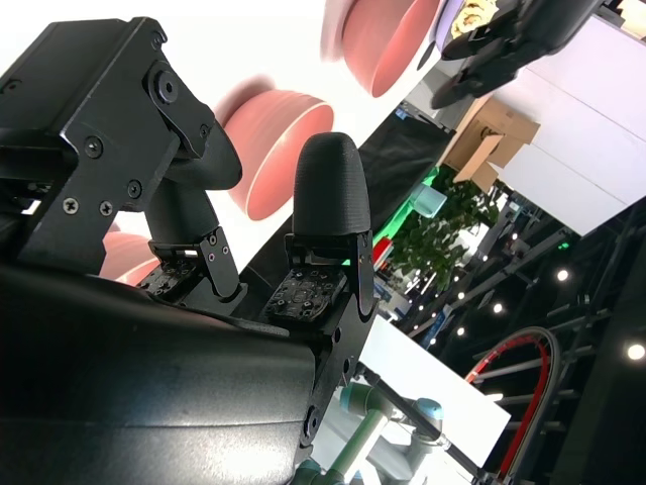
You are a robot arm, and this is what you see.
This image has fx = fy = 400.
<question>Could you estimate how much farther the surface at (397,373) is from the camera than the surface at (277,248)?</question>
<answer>roughly 1.235 m</answer>
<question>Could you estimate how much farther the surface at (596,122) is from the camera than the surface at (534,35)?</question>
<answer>roughly 1.709 m</answer>
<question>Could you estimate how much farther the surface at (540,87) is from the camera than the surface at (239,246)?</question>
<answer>roughly 1.459 m</answer>
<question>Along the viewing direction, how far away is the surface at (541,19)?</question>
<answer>roughly 0.283 m</answer>
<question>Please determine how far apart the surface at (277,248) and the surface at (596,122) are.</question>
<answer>roughly 1.939 m</answer>
